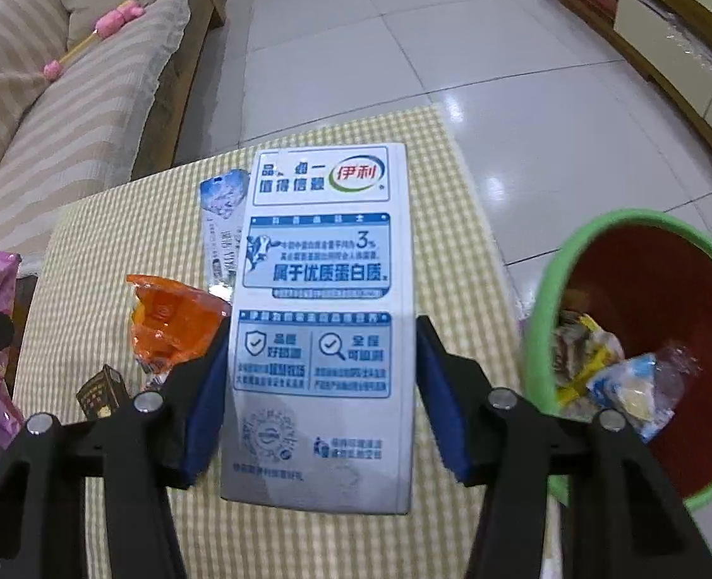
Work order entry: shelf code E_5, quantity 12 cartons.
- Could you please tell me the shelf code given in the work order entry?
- E_5
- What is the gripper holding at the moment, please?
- A white and blue carton.
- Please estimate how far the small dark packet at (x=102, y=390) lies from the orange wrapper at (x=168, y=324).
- About 11.5 cm apart.
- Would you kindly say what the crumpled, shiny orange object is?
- It appears to be a crumpled plastic wrapper.
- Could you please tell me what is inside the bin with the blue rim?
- The bin's rim is green; it holds crumpled wrappers.
